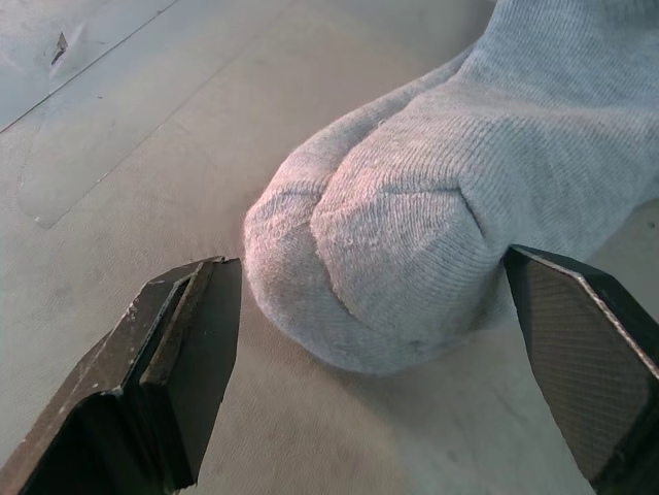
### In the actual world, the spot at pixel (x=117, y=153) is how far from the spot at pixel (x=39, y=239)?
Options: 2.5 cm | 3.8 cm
3.8 cm

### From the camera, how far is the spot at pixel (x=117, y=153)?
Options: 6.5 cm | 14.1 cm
14.1 cm

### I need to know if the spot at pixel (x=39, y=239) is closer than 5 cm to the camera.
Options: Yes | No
No

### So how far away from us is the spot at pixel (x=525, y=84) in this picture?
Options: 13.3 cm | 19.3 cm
13.3 cm

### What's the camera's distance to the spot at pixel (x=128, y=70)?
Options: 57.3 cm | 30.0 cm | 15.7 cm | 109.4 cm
15.7 cm

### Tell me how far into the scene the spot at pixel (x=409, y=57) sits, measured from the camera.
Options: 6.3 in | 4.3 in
6.3 in

